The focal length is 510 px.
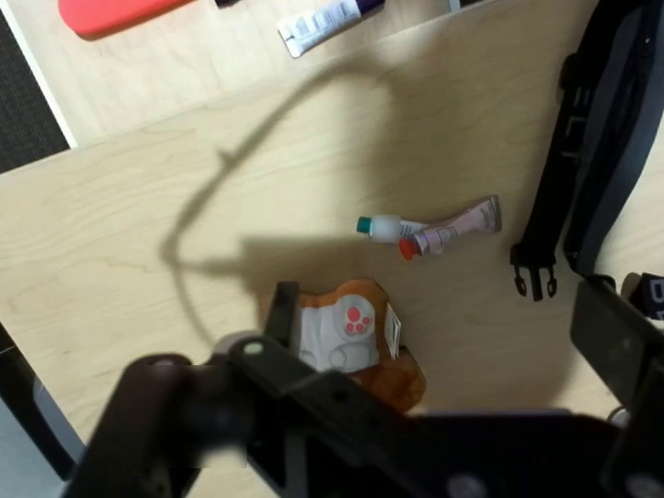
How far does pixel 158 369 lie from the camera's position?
10.5 centimetres

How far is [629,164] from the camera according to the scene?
32.7 centimetres

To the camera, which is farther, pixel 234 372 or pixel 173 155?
pixel 173 155

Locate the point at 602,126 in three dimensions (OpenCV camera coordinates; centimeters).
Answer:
(17.6, -8.0, 32.8)

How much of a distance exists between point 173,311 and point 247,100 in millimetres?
182

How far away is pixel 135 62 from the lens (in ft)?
1.37

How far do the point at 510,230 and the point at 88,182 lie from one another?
317 mm

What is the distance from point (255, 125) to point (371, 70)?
89 mm

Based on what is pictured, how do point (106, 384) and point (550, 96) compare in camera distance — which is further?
point (106, 384)

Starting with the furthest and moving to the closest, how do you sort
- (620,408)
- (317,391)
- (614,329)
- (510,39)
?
(620,408) → (510,39) → (614,329) → (317,391)

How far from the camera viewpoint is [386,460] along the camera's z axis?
7.5 cm

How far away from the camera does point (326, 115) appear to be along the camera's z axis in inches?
13.98

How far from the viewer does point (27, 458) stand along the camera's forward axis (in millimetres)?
1379

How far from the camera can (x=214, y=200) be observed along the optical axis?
38.2 centimetres

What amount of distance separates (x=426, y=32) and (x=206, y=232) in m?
0.21

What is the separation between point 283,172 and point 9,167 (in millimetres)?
1071

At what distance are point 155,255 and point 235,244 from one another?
0.06 meters

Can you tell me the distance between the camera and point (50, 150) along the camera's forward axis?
115.5cm

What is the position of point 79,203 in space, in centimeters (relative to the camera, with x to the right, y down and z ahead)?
(-18.9, -3.5, 38.6)

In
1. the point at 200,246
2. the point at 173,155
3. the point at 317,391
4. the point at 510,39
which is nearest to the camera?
the point at 317,391

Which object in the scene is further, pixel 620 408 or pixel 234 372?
pixel 620 408

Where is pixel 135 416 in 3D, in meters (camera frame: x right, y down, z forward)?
(-0.036, 0.030, 0.093)

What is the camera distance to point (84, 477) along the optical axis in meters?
0.08
